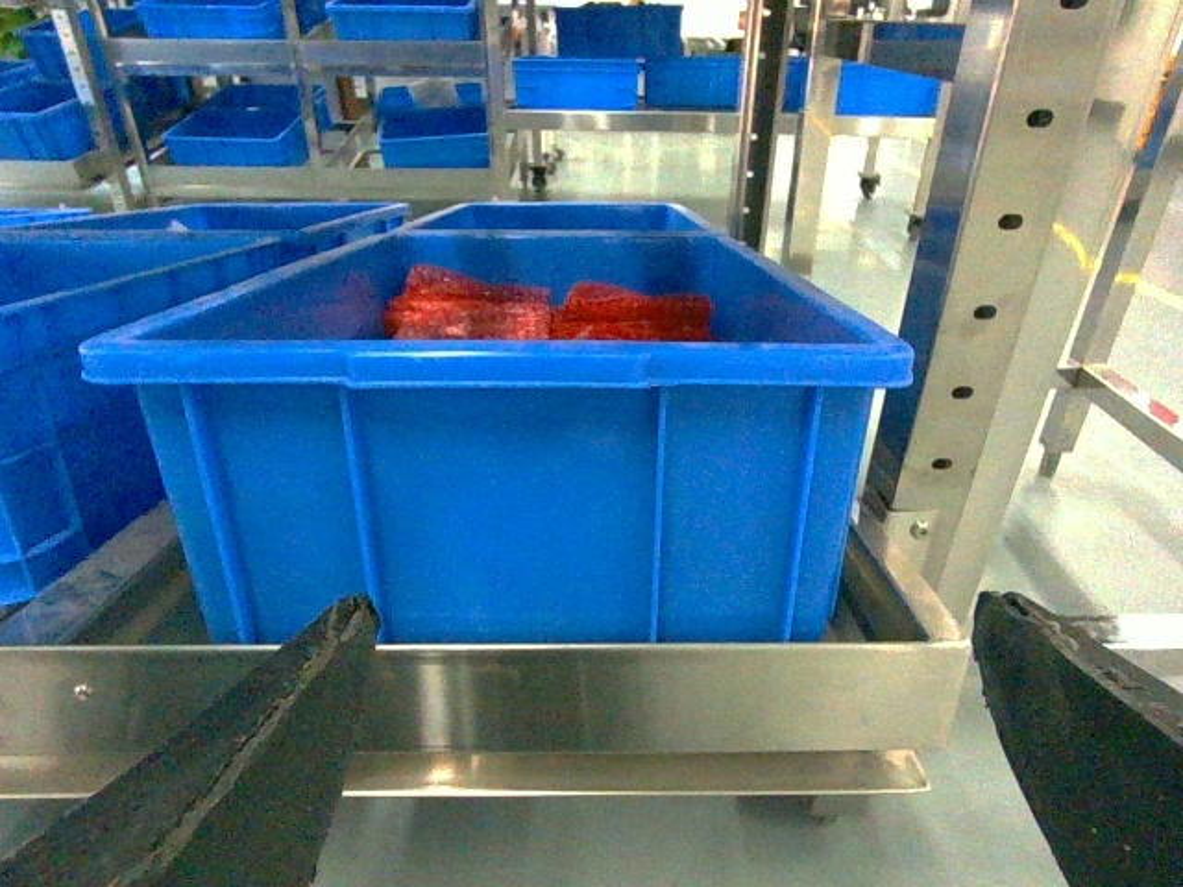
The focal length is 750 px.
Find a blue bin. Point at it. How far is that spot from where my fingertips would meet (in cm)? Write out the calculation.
Where the fingertips would meet: at (669, 628), depth: about 10.1 cm
Blue bin: at (511, 490), depth: about 33.0 cm
Ahead = object depth - fingertip depth = 33.0 - 10.1 = 22.9 cm
Right of the fingertips: about -5.0 cm
Down from the fingertips: about -0.9 cm
Straight-line distance = sqrt(ahead^2 + right^2 + down^2) = sqrt(22.9^2 + (-5.0)^2 + (-0.9)^2) = 23.5 cm
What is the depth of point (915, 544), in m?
0.48
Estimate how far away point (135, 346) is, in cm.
30.0
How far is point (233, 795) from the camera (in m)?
0.07
